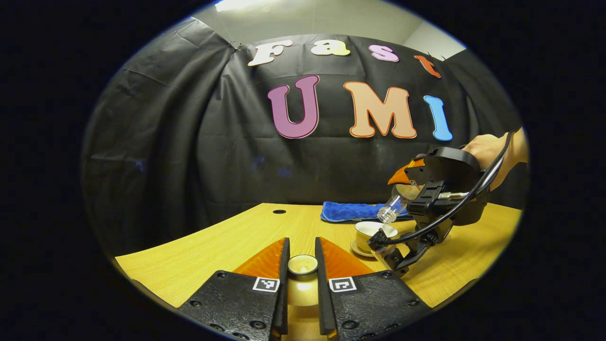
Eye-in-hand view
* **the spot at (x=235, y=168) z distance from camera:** 67.3cm
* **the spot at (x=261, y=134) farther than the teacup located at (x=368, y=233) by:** 46.3cm
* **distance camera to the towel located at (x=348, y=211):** 44.3cm
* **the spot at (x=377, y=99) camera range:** 56.2cm
